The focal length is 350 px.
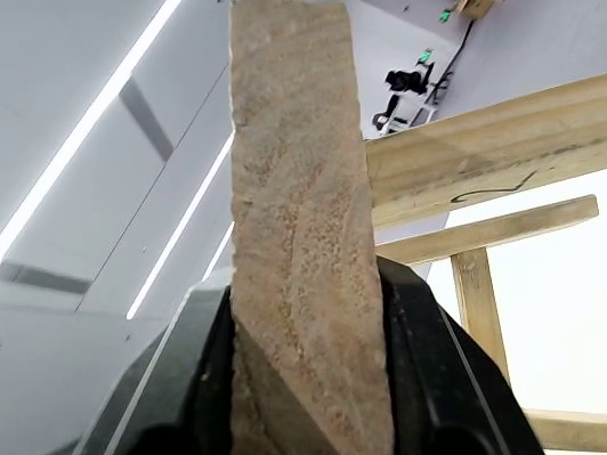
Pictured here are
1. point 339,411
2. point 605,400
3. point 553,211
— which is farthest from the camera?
point 605,400

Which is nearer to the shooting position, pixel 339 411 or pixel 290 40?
pixel 339 411

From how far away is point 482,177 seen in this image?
0.120m

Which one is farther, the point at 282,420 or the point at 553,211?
the point at 553,211

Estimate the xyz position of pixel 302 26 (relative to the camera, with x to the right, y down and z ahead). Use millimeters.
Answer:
(0, -53, 94)

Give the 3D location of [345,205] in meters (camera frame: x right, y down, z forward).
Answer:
(0.009, -0.005, 0.076)

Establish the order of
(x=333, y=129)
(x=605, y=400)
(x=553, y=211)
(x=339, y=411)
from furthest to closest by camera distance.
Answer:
(x=605, y=400), (x=553, y=211), (x=333, y=129), (x=339, y=411)

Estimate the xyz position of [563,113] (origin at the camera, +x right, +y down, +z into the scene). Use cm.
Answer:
(8.5, -3.7, 11.5)

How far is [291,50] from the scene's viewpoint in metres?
0.092

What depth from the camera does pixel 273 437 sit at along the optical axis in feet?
0.195

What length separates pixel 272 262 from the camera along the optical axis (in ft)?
0.229

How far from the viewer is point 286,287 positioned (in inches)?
2.68

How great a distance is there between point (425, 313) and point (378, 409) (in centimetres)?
1.9

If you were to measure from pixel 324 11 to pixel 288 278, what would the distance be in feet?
0.242

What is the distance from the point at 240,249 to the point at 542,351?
41.5cm

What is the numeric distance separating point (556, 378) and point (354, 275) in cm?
38.0

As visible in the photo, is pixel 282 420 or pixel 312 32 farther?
pixel 312 32

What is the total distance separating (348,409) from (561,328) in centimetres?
39.6

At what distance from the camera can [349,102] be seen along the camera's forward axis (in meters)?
0.087

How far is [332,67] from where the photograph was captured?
90 mm

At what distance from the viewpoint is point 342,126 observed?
0.277 ft

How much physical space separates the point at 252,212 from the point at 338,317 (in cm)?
2.9

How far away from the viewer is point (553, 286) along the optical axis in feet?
1.274
